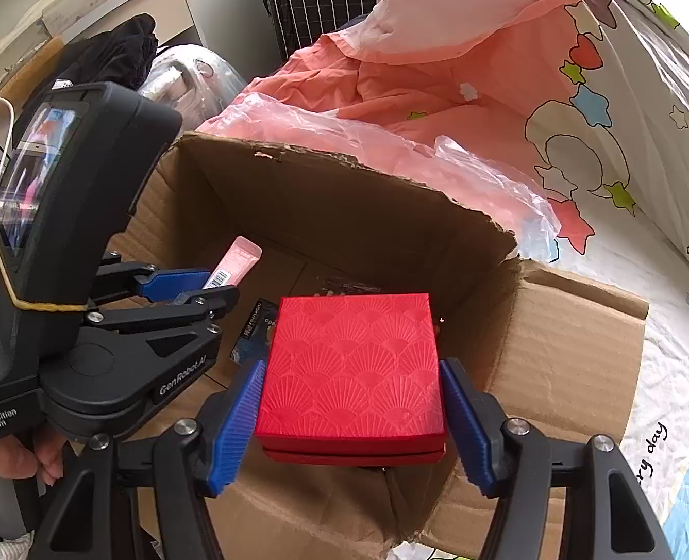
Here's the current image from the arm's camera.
The spot at column 407, row 368 and the spot at column 212, row 59 differ in depth, and the closer of them is the spot at column 407, row 368.
Along the camera's viewing axis, the spot at column 421, row 222 is 18 cm out.
Depth comparison of the spot at column 433, row 311 and the spot at column 345, row 185: the farther is the spot at column 433, row 311.
From the lens, the spot at column 413, row 129 is about 37 cm away.
From the lens, the spot at column 542, row 67 is about 28 cm away.
